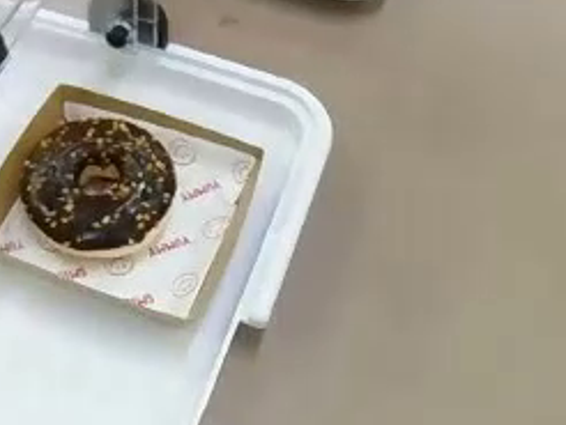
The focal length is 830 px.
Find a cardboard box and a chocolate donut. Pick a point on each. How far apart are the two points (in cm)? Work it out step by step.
Cardboard box: pixel (169, 281), depth ≈ 49.2 cm
Chocolate donut: pixel (97, 189), depth ≈ 49.0 cm
Difference across the image ≈ 7.0 cm
Depth difference = 49.2 − 49.0 = 0.2 cm
Straight-line distance = √(difference across the image² + depth difference²) = √(7.0² + 0.2²) = 7.0 cm
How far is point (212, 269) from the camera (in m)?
0.483
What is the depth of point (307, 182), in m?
0.508
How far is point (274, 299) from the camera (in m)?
0.471
